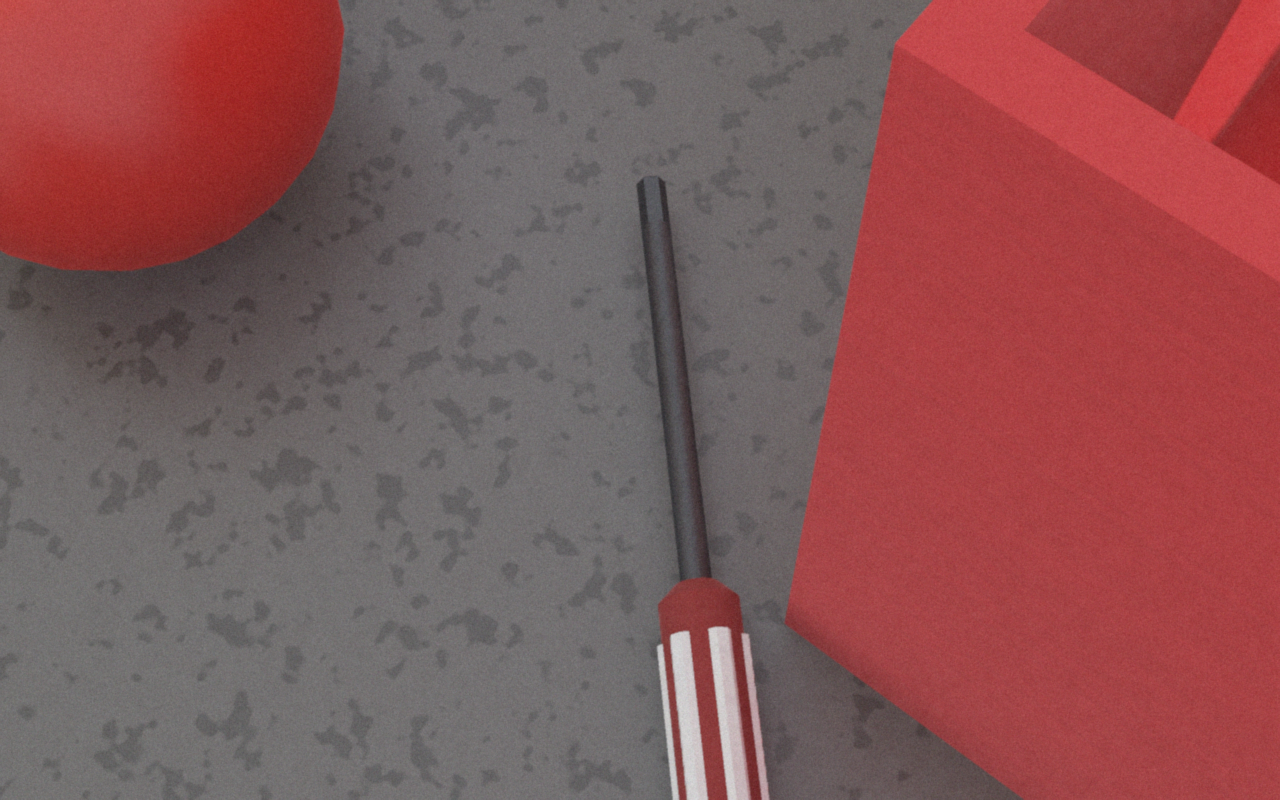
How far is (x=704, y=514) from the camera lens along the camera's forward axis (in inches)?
12.91

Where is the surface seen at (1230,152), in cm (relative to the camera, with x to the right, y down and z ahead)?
(11.3, -4.7, 36.3)

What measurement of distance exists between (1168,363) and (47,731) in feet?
0.698

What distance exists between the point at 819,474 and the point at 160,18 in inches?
4.99

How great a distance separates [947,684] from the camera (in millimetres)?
297

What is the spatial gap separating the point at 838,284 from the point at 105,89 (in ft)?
0.449

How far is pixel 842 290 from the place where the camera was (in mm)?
355

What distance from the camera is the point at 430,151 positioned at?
1.210 ft

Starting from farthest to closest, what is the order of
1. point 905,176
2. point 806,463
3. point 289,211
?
point 289,211
point 806,463
point 905,176

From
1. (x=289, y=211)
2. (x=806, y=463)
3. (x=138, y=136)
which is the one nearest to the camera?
(x=138, y=136)

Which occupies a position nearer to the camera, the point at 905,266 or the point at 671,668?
the point at 905,266

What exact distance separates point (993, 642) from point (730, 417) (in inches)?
3.44

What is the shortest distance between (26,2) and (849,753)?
0.588 feet

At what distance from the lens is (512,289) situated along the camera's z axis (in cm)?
35.6

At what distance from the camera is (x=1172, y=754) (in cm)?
25.8

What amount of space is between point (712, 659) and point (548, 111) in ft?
0.395

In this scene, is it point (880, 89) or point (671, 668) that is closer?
point (671, 668)

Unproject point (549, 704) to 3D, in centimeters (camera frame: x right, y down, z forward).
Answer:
(-1.5, 5.2, 32.2)

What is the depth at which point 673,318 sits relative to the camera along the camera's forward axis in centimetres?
34.2

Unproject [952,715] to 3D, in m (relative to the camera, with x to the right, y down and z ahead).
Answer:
(0.050, 0.051, 0.306)

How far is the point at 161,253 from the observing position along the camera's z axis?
32.7cm

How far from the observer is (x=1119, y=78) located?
232mm
